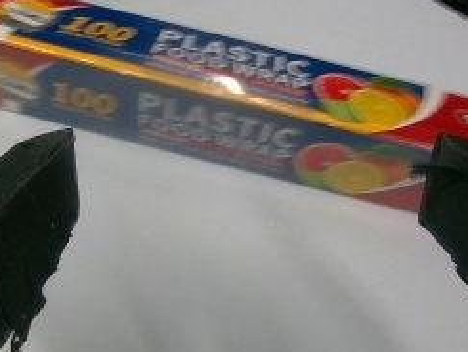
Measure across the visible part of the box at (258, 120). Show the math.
True size ≈ 7.0 cm
Opposite edges: (246, 169), (276, 50)
Size in pixels = sqrt((276 - 246)^2 + (169 - 50)^2) = 123 px
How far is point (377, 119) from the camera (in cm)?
21.4
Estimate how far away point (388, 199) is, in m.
0.240
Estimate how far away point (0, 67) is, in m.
0.224
